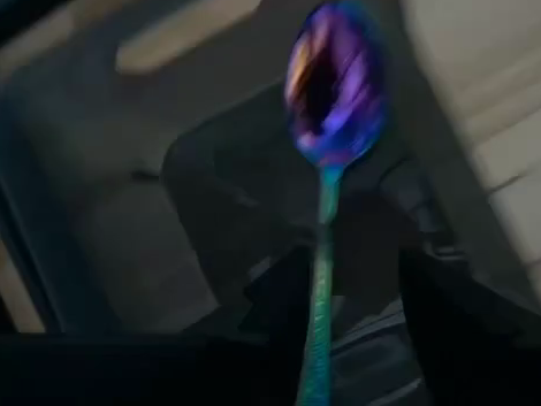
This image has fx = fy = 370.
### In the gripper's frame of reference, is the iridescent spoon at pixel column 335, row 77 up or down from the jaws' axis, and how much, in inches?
Up by 2.0 in.

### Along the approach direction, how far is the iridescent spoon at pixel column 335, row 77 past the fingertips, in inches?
Approximately 2.2 in.

